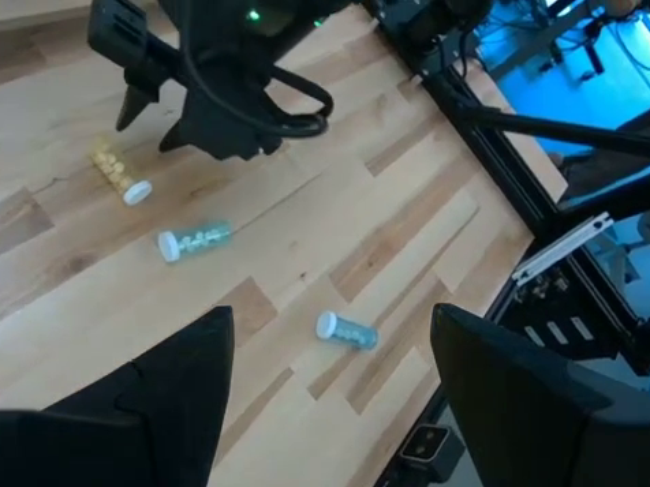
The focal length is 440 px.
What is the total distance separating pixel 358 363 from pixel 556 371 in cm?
40.5

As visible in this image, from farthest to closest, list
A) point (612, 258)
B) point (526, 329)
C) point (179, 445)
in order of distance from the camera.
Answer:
1. point (612, 258)
2. point (526, 329)
3. point (179, 445)

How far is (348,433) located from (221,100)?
325mm

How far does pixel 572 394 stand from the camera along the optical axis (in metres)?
0.064

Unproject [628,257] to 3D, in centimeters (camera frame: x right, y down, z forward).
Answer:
(147.0, 6.7, 224.5)

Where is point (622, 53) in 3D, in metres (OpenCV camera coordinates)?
(1.784, -1.145, 2.796)

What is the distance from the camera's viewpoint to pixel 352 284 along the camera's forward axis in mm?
494

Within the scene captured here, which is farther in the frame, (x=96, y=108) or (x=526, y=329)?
(x=526, y=329)

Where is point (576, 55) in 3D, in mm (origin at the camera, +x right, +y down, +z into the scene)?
(1581, -1188, 2903)

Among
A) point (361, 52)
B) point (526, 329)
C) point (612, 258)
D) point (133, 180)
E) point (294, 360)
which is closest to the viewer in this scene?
point (133, 180)

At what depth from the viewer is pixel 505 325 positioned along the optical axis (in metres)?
0.831

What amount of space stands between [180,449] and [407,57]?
0.709 m

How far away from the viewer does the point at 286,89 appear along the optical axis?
0.540 meters

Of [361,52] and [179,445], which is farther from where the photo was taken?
[361,52]

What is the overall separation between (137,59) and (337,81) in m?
0.342

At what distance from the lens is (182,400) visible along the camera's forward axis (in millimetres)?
69

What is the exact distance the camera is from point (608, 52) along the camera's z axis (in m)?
2.825

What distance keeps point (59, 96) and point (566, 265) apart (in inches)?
28.44

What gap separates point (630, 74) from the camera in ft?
9.281

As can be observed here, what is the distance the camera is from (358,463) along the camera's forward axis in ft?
1.392

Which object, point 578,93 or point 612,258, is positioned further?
point 578,93

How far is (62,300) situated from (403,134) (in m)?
0.480

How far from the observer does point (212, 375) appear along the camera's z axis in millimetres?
84
